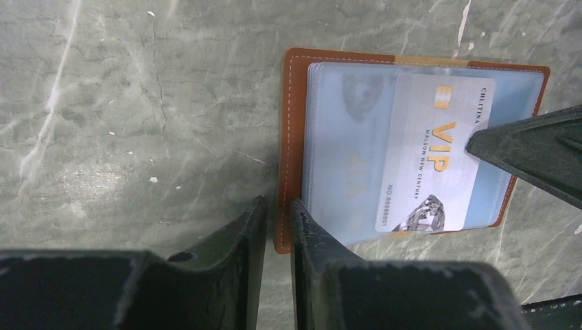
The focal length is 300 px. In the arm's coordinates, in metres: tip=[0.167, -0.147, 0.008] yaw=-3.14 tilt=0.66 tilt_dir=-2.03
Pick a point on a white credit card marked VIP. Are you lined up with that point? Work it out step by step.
White credit card marked VIP: at (441, 109)
Going straight down, the gripper lands at: (276, 199)
Offset right in the picture ≈ 0.084 m
Offset up in the picture ≈ 0.045 m
Picture right, in the arm's axes = (cos(yaw), sin(yaw)) = (cos(-3.14), sin(-3.14)) = (-1.000, -0.002)
Picture up, in the arm's axes = (-sin(yaw), cos(yaw)) = (0.002, -1.000)
Move = offset right × picture right + offset up × picture up = 0.084 × (-1.000, -0.002) + 0.045 × (0.002, -1.000) = (-0.084, -0.045) m
New position = tip + move = (0.167, -0.147) + (-0.084, -0.045) = (0.083, -0.192) m
Length of the move = √((-0.084)² + (-0.045)²) = 0.095 m
Lined up (within 0.02 m)? 0.095 ≥ 0.02, so no
